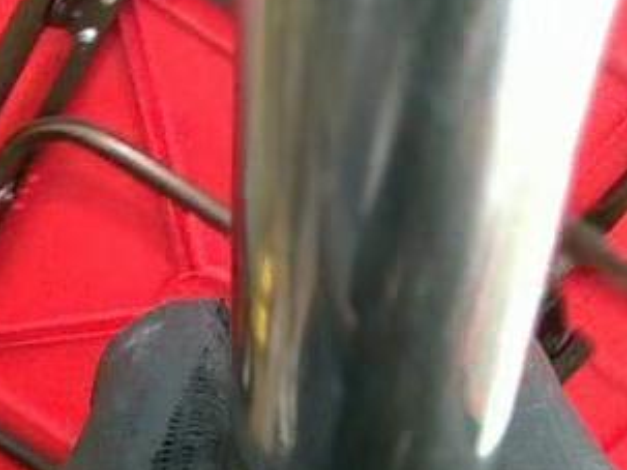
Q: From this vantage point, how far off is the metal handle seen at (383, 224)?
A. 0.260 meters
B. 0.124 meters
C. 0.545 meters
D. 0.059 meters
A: D
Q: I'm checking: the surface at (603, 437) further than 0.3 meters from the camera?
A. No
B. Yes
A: B
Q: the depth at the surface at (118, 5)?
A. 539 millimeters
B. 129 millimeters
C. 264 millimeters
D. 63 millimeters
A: A
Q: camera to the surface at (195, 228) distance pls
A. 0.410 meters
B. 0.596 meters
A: B
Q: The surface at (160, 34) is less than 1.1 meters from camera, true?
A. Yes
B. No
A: A
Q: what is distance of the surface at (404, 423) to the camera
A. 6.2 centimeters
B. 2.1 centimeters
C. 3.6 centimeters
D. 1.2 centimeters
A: A
